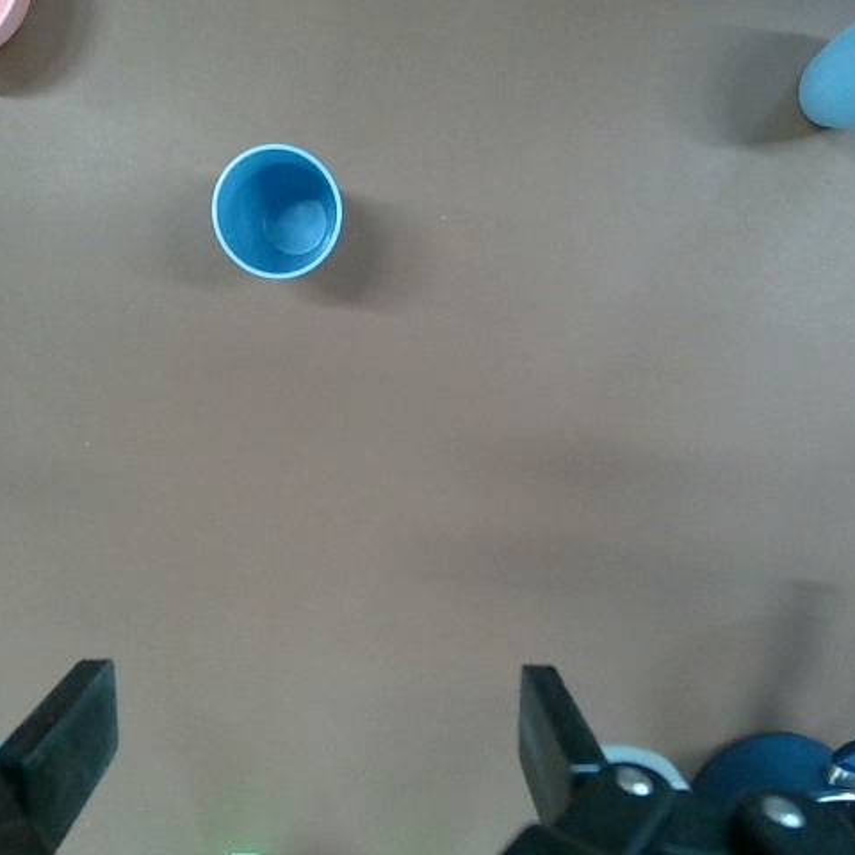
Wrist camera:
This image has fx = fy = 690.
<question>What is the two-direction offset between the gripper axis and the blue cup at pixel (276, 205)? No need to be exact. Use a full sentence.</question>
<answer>The sideways and vertical offset from the gripper's axis to the blue cup at pixel (276, 205) is 5 centimetres left and 19 centimetres up.</answer>
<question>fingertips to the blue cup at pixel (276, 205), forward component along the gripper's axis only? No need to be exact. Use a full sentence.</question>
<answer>Ignoring sideways offset, the blue cup at pixel (276, 205) is ahead of the fingertips along the approach axis by 37 centimetres.</answer>
